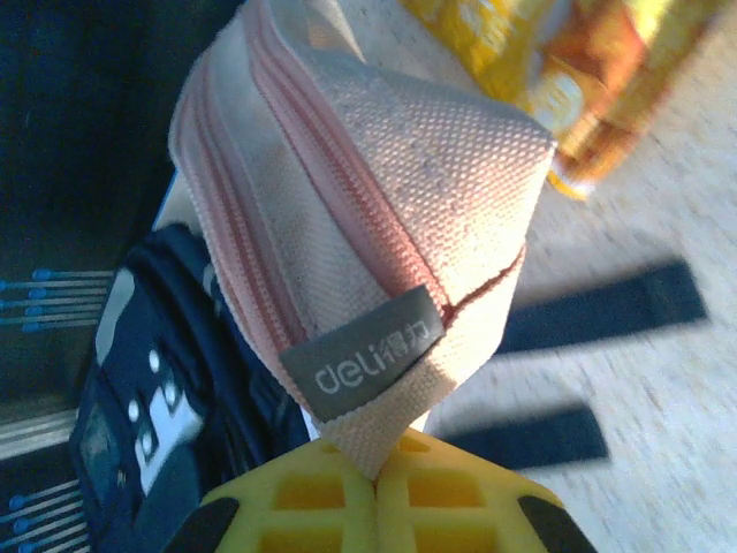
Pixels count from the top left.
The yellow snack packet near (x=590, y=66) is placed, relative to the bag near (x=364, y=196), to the right in this shot.
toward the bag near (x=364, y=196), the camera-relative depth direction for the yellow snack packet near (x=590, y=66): closer
